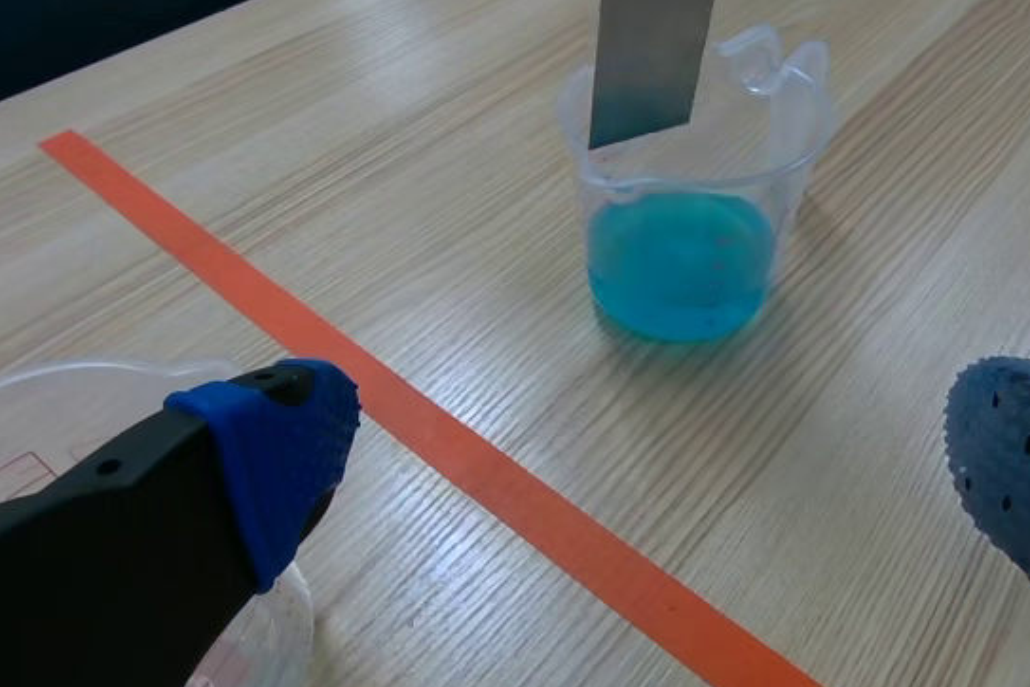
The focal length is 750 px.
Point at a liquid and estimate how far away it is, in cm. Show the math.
Location: (678, 260)
Opposite edges: (588, 266), (771, 266)
Span in pixels = 771 - 588 = 183 px
True span ~ 6.7 cm
Depth = focal length * true span / span in pixels = 750 * 6.7 / 183 = 27.5 cm
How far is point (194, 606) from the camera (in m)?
0.082
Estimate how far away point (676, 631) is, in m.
0.220
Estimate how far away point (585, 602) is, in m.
0.227
